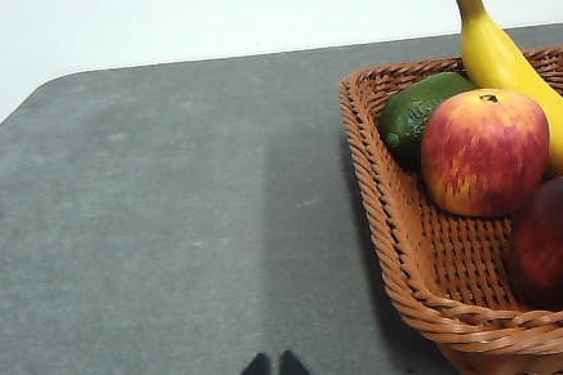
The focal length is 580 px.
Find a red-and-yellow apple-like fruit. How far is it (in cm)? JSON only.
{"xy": [486, 144], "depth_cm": 31.2}
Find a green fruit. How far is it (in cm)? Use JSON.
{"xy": [408, 111], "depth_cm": 37.7}
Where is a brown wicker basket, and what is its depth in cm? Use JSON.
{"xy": [444, 278], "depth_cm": 30.6}
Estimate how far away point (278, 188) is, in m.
0.43
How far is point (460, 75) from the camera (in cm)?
42.1
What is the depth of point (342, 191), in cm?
41.4
